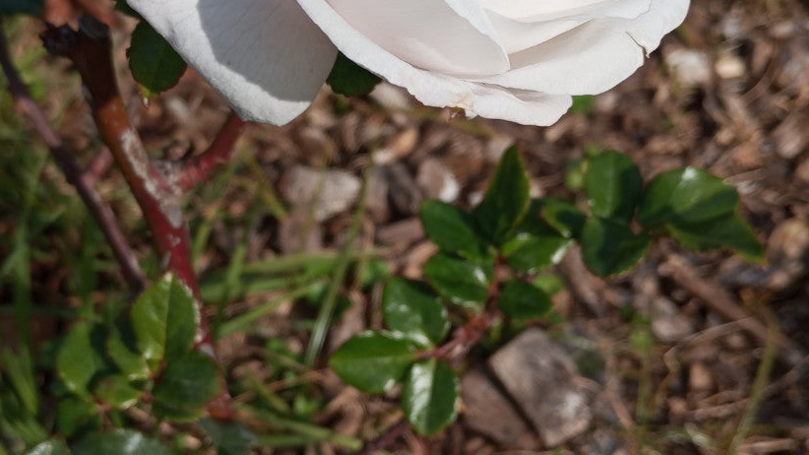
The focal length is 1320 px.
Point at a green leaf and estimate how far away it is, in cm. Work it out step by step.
Position in the image: (698, 212)
Endpoints: (647, 186), (761, 244)
Span in pixels = √((761 - 647)² + (244 - 186)²) = 128 px
Physical span ≈ 2.8 cm
Depth = focal length × physical span / span in pixels = 1320 × 2.8 / 128 = 28.9 cm
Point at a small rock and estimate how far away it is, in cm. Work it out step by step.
Position in the image: (542, 385)
Endpoints: (513, 339), (575, 435)
Span in pixels = √((575 - 513)² + (435 - 339)²) = 114 px
Physical span ≈ 3.7 cm
Depth = focal length × physical span / span in pixels = 1320 × 3.7 / 114 = 42.8 cm
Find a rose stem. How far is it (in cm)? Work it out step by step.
Position in the image: (136, 169)
Endpoints: (77, 31), (230, 415)
Span in pixels = √((230 - 77)² + (415 - 31)²) = 413 px
Physical span ≈ 8.4 cm
Depth = focal length × physical span / span in pixels = 1320 × 8.4 / 413 = 26.8 cm
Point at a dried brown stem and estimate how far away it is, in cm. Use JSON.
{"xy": [66, 161], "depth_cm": 30.3}
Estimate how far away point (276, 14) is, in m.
0.231
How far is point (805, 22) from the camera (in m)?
0.514
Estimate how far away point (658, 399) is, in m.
0.424
